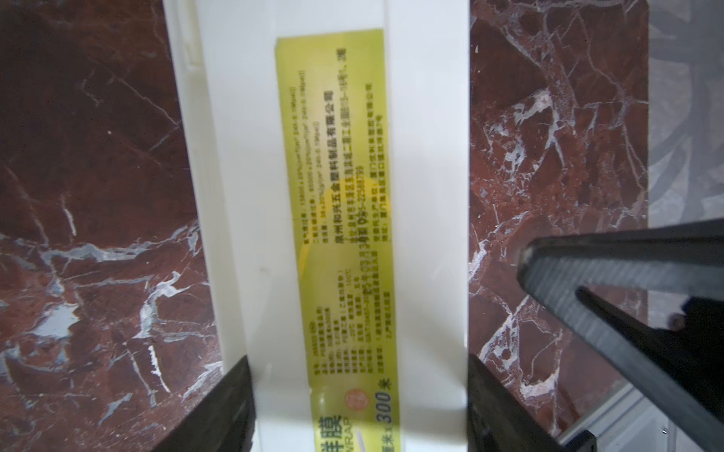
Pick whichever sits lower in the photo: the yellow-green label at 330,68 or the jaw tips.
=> the jaw tips
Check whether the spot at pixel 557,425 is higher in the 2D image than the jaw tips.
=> no
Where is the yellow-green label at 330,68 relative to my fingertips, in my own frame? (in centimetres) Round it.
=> 1 to the left, 9 up, 2 forward
